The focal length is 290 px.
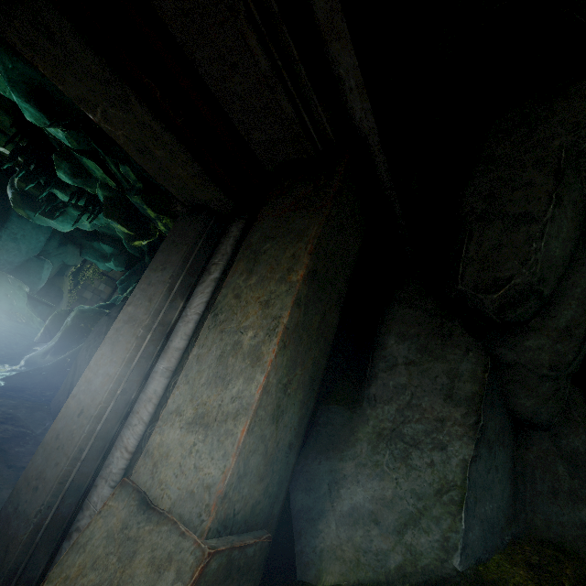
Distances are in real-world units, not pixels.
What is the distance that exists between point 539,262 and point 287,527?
8.65 ft

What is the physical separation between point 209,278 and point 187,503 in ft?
5.25

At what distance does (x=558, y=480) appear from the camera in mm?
2387

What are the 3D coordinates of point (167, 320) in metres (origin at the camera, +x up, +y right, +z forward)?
(-0.24, -1.07, 2.50)

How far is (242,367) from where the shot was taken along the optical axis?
5.09ft

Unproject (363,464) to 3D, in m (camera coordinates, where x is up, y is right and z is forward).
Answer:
(-1.29, 0.53, 2.20)

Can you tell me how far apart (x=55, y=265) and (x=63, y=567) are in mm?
30794

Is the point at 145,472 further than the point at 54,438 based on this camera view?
No

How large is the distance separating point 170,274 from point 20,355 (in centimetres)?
1305

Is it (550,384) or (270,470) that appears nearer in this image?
(270,470)

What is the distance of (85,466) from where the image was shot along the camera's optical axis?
2080 mm

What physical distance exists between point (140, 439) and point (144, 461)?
0.53 meters

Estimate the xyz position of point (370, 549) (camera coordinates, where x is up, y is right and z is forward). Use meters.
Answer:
(-1.64, 0.49, 1.87)

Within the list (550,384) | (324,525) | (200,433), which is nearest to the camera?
(200,433)

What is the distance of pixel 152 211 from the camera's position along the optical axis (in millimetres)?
13195

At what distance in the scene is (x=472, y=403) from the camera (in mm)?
2258

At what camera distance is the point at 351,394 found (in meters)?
2.72

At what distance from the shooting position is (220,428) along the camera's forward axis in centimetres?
144

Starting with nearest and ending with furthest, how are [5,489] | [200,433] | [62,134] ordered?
[200,433] → [5,489] → [62,134]

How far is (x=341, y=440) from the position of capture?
2371mm

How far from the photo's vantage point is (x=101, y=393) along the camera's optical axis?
2.21 metres

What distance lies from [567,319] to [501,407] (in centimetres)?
87

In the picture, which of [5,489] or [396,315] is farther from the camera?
[5,489]
